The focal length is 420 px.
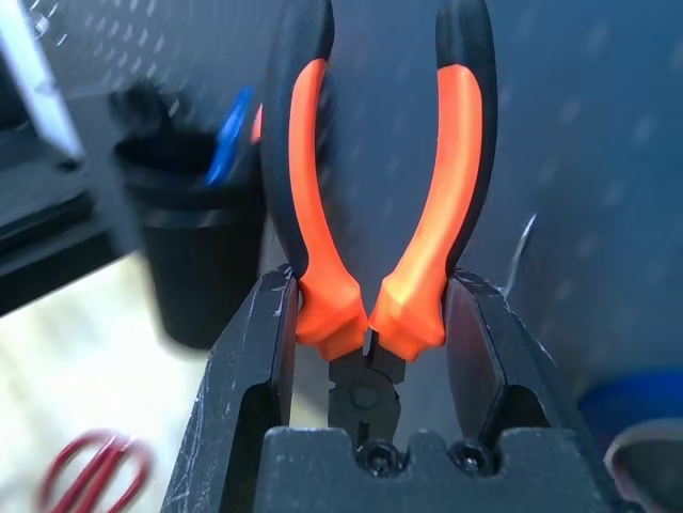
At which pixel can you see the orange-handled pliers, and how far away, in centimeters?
(411, 297), 12.7 centimeters

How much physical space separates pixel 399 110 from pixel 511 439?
16.9 cm

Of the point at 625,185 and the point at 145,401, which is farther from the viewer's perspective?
the point at 145,401

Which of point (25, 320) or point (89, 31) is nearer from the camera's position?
point (89, 31)

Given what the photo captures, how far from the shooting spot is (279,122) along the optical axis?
0.122 m

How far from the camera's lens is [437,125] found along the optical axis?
0.637 feet

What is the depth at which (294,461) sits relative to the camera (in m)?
0.066

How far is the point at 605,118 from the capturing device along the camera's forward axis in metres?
0.148

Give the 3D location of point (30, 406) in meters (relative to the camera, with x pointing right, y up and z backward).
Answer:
(-0.331, -0.160, -0.461)

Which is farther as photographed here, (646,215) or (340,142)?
(340,142)

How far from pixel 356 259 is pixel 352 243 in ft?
0.039

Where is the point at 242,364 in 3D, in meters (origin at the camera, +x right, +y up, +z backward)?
(-0.020, -0.023, -0.094)

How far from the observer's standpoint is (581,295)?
0.189 metres

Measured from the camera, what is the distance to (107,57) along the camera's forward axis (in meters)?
0.399

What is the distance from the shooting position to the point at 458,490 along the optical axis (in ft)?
0.208

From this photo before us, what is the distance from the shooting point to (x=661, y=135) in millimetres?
140

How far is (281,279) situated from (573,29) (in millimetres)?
130

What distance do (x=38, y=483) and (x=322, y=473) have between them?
0.464m
